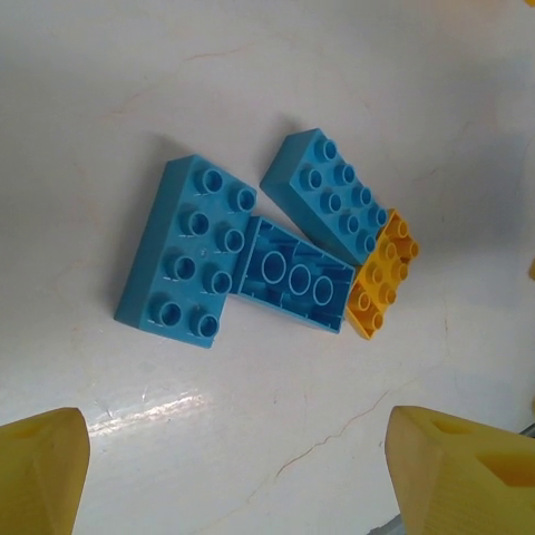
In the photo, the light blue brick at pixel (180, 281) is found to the left of the gripper.
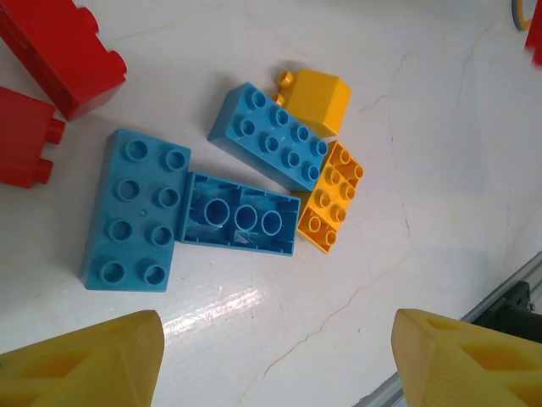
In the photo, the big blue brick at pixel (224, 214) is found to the left of the gripper.
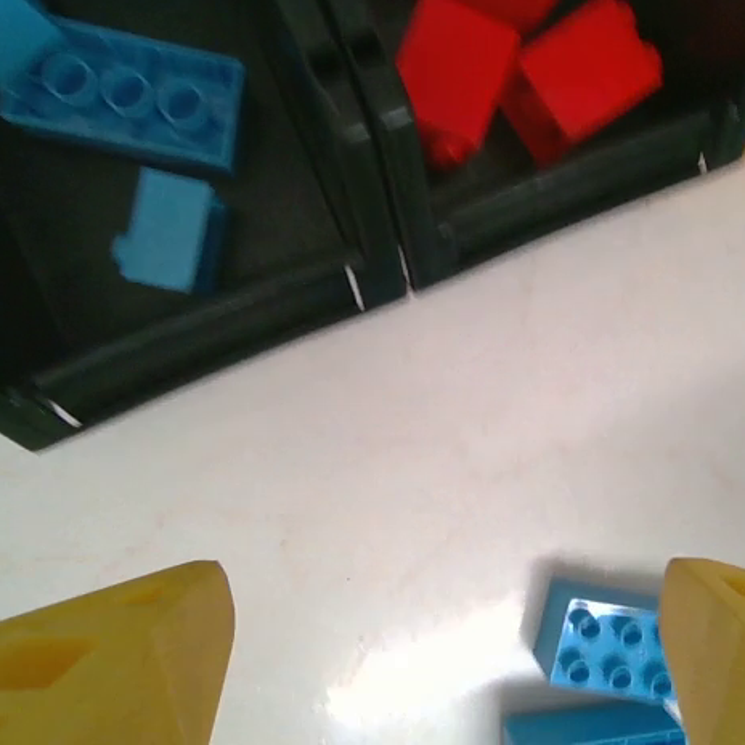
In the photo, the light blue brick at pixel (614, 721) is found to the right of the gripper.
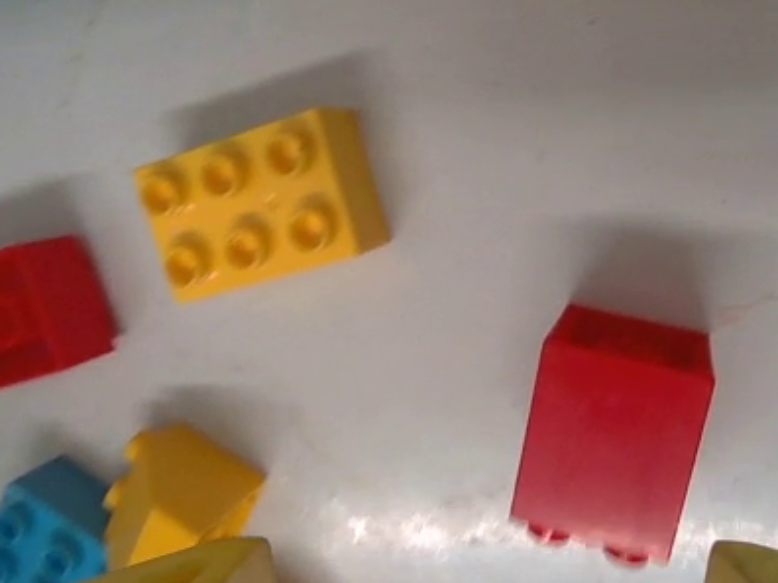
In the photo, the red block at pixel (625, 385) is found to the right of the gripper.
